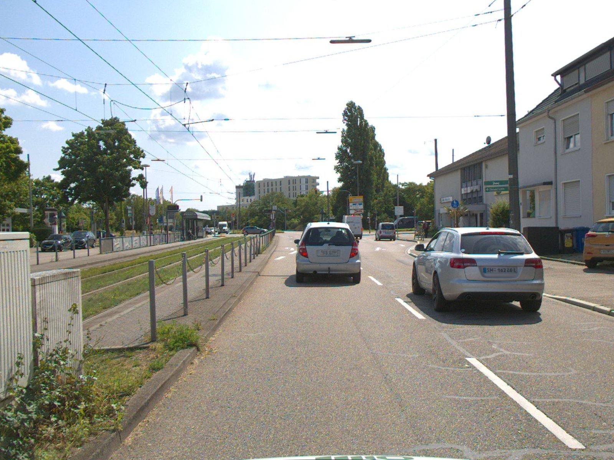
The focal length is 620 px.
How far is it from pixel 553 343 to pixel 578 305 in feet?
14.5

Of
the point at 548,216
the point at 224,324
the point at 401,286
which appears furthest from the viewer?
the point at 548,216

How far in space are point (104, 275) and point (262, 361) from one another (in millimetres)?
15156

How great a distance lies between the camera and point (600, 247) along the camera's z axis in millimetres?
18378

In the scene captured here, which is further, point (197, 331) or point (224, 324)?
point (224, 324)

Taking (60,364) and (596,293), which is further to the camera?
(596,293)

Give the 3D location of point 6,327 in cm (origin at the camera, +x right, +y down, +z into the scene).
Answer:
(-183, 57, 386)

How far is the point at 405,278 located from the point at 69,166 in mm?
61274

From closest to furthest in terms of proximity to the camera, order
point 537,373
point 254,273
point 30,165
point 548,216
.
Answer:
point 537,373 < point 254,273 < point 548,216 < point 30,165

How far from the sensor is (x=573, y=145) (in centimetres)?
2831

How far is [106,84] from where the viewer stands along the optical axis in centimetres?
2460

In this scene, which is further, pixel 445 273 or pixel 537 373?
pixel 445 273

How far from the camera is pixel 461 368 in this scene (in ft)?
21.7

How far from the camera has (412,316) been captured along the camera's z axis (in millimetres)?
10250

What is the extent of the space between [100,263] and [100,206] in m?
47.5

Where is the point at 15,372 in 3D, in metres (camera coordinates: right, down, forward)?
(-1.81, 0.85, 3.94)

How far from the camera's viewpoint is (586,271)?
59.8 feet

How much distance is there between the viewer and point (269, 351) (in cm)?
745

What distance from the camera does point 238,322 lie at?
9649 millimetres

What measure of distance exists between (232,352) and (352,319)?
293cm

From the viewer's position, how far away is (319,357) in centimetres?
705

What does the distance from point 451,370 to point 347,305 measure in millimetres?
5391

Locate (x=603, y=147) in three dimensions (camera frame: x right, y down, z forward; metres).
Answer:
(12.36, -3.27, 25.35)
